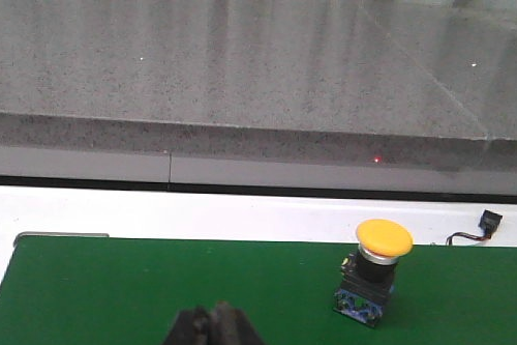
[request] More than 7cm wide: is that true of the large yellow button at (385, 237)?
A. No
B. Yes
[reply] A. No
